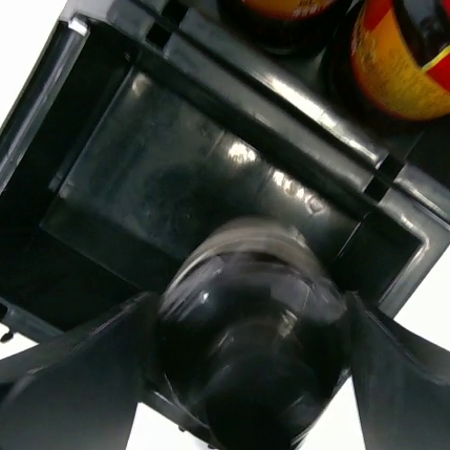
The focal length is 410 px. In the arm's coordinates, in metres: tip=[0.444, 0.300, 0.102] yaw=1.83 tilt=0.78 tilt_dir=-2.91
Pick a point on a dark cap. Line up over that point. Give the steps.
Dark cap: at (247, 367)
Going straight down, the gripper lands at: (249, 303)
Error right in the picture ≈ 0.001 m
Error up in the picture ≈ 0.002 m
Picture right, in the arm's axes = (cos(yaw), sin(yaw)) = (cos(1.83), sin(1.83)) = (-0.256, 0.967)
Picture up, in the arm's axes = (-sin(yaw), cos(yaw)) = (-0.967, -0.256)
Move = error right × picture right + error up × picture up = 0.001 × (-0.256, 0.967) + 0.002 × (-0.967, -0.256) = (-0.002, 0.000) m
New position = tip + move = (0.444, 0.300) + (-0.002, 0.000) = (0.442, 0.300) m
Distance to move = √((-0.002)² + 0.000²) = 0.002 m
Lined up before the move (within 0.02 m)? 0.002 < 0.02, so yes
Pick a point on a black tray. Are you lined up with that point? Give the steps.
Black tray: at (25, 146)
Going straight down, the gripper lands at: (249, 303)
Error right in the picture ≈ -0.096 m
Error up in the picture ≈ 0.060 m
Picture right, in the arm's axes = (cos(yaw), sin(yaw)) = (cos(1.83), sin(1.83)) = (-0.256, 0.967)
Picture up, in the arm's axes = (-sin(yaw), cos(yaw)) = (-0.967, -0.256)
Move = error right × picture right + error up × picture up = -0.096 × (-0.256, 0.967) + 0.060 × (-0.967, -0.256) = (-0.033, -0.108) m
New position = tip + move = (0.444, 0.300) + (-0.033, -0.108) = (0.411, 0.192) m
Distance to move = √((-0.033)² + (-0.108)²) = 0.113 m
Lined up (within 0.02 m)? 0.113 ≥ 0.02, so no
